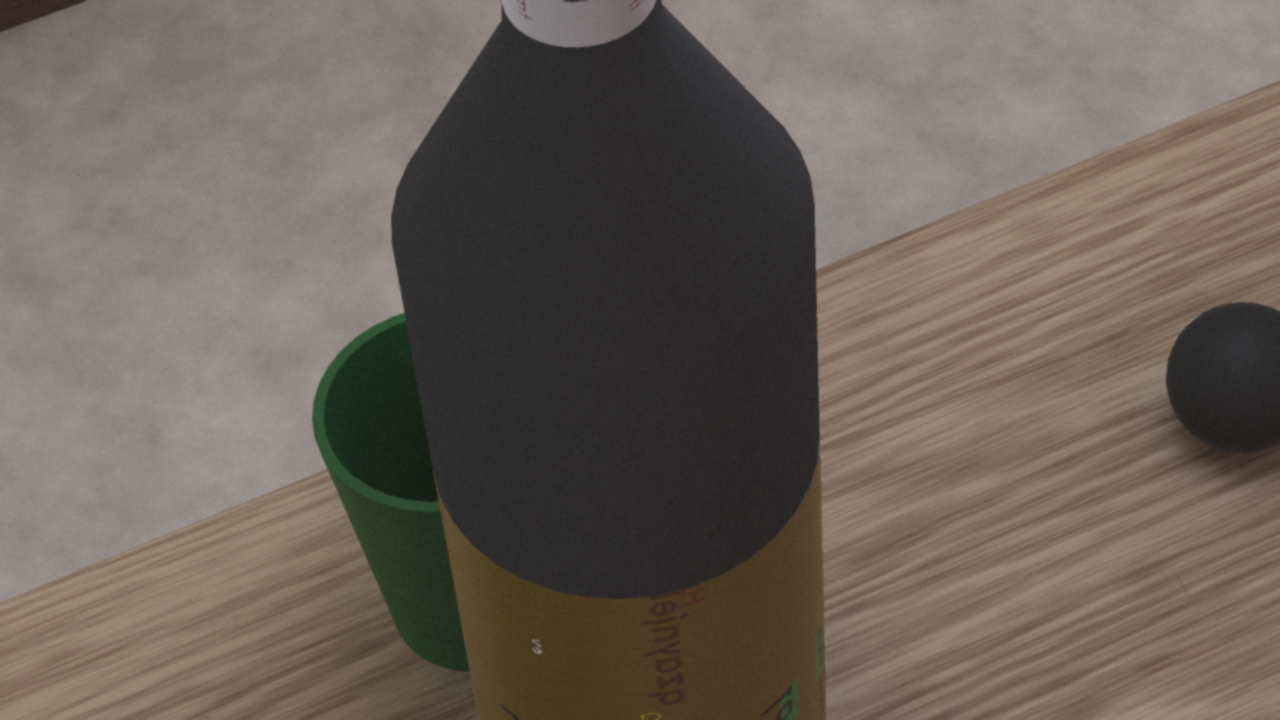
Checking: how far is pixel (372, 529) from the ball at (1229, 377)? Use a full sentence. The direct distance between pixel (372, 529) and the ball at (1229, 377) works out to 24.1 cm.
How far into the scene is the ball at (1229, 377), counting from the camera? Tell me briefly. The scene depth at the ball at (1229, 377) is 84.5 cm.
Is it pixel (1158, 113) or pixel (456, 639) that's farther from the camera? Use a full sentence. Between pixel (1158, 113) and pixel (456, 639), the object deeper in the scene is pixel (1158, 113).
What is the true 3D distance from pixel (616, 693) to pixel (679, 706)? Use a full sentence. The vector from pixel (616, 693) to pixel (679, 706) has a length of 1.6 cm.
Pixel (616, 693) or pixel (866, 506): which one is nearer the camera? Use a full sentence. Of pixel (866, 506) and pixel (616, 693), the one nearer the lens is pixel (616, 693).
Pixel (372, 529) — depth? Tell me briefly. Along the camera's viewing axis, pixel (372, 529) is 79.0 cm out.
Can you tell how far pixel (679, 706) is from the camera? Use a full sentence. The estimated depth of pixel (679, 706) from the camera is 70.3 cm.
